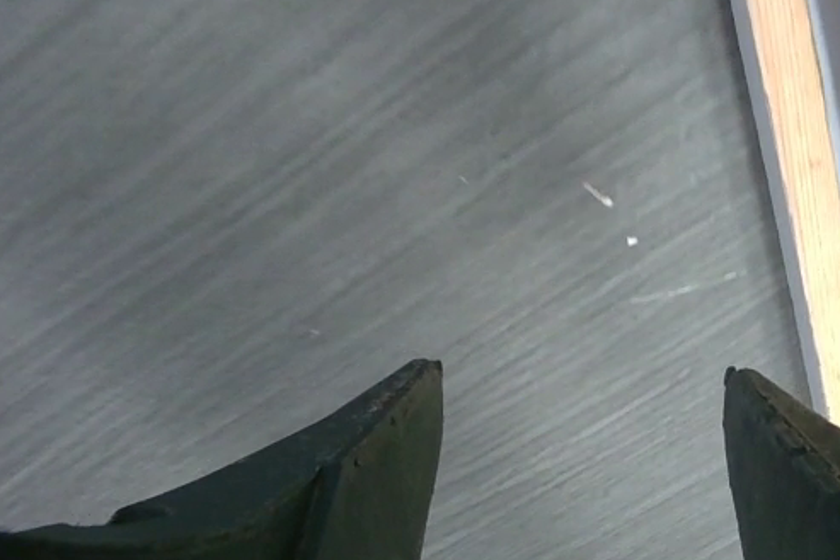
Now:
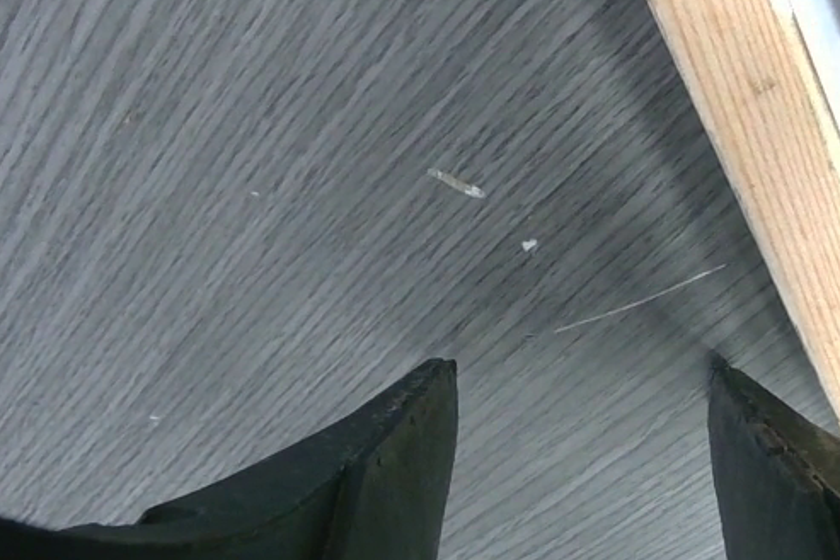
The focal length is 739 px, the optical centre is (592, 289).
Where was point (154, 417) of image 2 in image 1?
[315, 332]
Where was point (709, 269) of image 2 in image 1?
[743, 269]
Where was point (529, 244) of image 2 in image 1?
[631, 240]
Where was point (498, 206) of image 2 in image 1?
[620, 213]
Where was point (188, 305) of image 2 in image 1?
[381, 248]
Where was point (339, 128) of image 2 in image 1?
[535, 147]
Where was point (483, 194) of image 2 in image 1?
[612, 204]
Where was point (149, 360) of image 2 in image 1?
[332, 285]
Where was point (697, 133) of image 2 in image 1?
[748, 188]
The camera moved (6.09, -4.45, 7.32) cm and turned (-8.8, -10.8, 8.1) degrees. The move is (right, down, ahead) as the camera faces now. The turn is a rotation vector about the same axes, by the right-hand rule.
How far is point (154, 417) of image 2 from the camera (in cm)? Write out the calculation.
In image 1: (315, 332)
Lens distortion: small
Without the rotation = (315, 332) rotated by (8.8, 10.8, -8.1) degrees = (465, 246)
Shift in x = 465 - 154 = 311 px
Pixels from centre = 465 - 592 = -127 px
Depth = (focal length · move right - pixels from centre · move ahead) / shift = (739 · 6.09 - (-127) · 7.32) / 311 = (4500.51 - (-929.64)) / 311 = 5430.15 / 311 = 17.5 cm
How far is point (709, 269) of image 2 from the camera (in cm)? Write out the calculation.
In image 1: (743, 269)
Lens distortion: small
Without the rotation = (743, 269) rotated by (8.8, 10.8, -8.1) degrees = (887, 116)
Shift in x = 887 - 709 = 178 px
Pixels from centre = 887 - 592 = 295 px
Depth = (focal length · move right - pixels from centre · move ahead) / shift = (739 · 6.09 - 295 · 7.32) / 178 = (4500.51 - 2159.4) / 178 = 2341.11 / 178 = 13.2 cm
